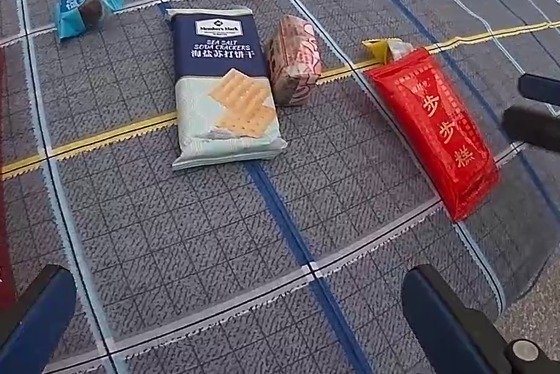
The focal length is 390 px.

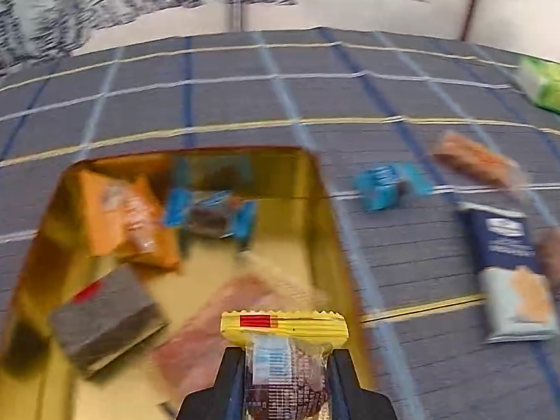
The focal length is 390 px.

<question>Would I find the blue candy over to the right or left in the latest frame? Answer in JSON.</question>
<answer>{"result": "right"}</answer>
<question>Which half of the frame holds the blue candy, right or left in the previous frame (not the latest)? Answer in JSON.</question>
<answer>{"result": "left"}</answer>
